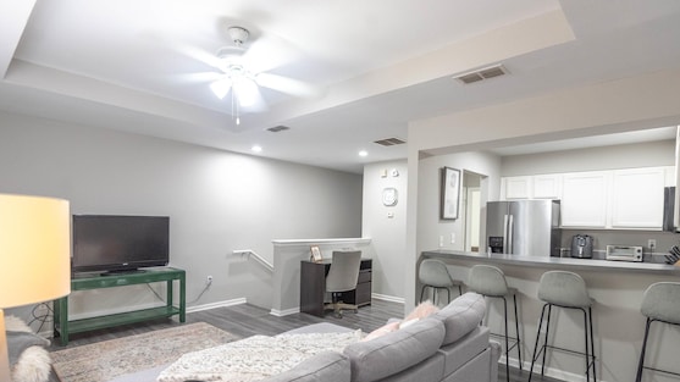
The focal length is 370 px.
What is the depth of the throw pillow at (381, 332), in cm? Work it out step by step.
Edges: (362, 339), (400, 324)
Physical size ≈ 22.3 cm
Size in the image = √((400 − 362)² + (339 − 324)²) = 41 px
Distance from the camera = focal length × physical size / size in the image = 370 × 22.3 / 41 = 201.2 cm
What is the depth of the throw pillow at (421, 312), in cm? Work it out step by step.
Edges: (398, 326), (438, 307)
Physical size ≈ 25.6 cm
Size in the image = √((438 − 398)² + (326 − 307)²) = 44 px
Distance from the camera = focal length × physical size / size in the image = 370 × 25.6 / 44 = 215.3 cm
